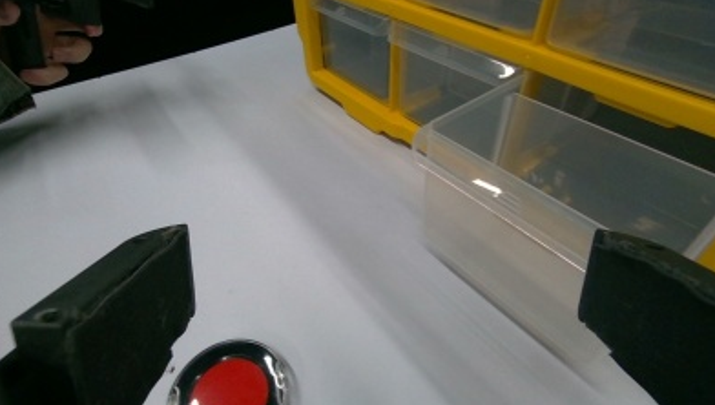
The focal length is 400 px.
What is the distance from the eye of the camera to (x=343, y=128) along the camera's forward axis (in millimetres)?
391

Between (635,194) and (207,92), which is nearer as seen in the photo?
(635,194)

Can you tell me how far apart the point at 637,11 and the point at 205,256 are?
0.928 feet

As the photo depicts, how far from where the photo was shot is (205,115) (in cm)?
42.3

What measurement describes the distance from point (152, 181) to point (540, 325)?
0.317 m

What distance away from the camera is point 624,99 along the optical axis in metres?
0.199

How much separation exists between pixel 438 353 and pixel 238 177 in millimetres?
219

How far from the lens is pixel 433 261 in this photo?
26.6 cm

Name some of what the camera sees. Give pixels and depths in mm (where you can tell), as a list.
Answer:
- disc [230, 394]: 199 mm
- pulled-out drawer [551, 188]

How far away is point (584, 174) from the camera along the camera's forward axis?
0.710 feet

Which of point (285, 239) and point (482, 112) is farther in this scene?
point (285, 239)

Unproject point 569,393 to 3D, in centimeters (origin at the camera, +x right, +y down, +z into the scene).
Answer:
(10.7, 9.6, 20.1)

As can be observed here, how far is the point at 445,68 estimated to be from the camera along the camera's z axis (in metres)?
0.298

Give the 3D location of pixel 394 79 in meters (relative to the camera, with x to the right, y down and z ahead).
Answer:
(0.032, -0.106, 0.343)

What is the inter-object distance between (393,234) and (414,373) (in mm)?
101

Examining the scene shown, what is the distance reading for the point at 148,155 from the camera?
0.371m

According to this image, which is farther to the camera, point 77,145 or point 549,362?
point 77,145

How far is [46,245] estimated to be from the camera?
29.1 cm
